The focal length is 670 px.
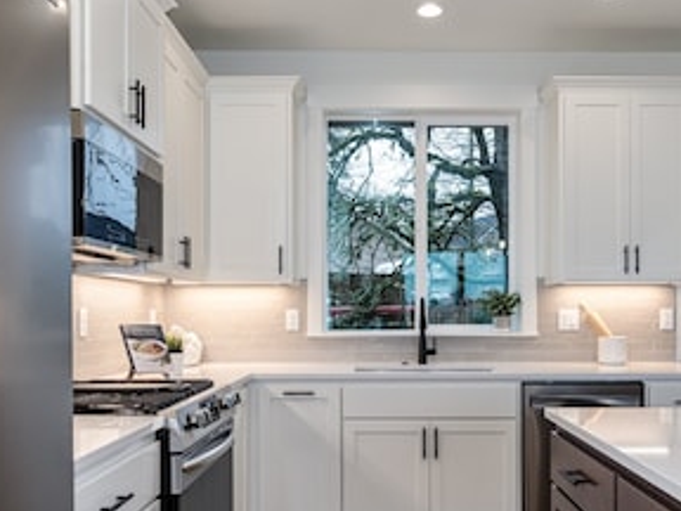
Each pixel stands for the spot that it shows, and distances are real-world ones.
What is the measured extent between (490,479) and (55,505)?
2533 millimetres

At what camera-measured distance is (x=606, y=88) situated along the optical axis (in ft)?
11.9

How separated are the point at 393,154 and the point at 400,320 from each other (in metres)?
0.99

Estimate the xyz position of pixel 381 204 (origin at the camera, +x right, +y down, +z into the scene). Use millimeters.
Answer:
(259, -292, 4027)

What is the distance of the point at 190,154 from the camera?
11.0ft

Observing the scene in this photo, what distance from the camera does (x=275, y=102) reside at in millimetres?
3688

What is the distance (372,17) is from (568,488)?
2.58 meters

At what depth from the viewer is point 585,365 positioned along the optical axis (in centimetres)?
361

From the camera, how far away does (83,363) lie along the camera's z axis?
109 inches

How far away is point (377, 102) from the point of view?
3.93m

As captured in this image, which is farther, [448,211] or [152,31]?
[448,211]

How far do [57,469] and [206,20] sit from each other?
293 cm

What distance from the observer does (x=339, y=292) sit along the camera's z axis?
398 centimetres

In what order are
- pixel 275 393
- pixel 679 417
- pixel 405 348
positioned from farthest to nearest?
1. pixel 405 348
2. pixel 275 393
3. pixel 679 417

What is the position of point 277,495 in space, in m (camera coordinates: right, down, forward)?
(-0.30, 1.19, 3.25)

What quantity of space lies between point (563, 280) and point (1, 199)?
3.15 m

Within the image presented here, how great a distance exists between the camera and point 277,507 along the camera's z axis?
3.24 m

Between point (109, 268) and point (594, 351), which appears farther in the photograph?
point (594, 351)

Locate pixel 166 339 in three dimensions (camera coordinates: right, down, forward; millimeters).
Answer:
(-788, 395, 3114)

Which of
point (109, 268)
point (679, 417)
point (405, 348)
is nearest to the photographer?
point (679, 417)

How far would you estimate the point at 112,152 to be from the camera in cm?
225

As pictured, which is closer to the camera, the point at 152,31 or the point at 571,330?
the point at 152,31

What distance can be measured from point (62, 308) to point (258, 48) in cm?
306
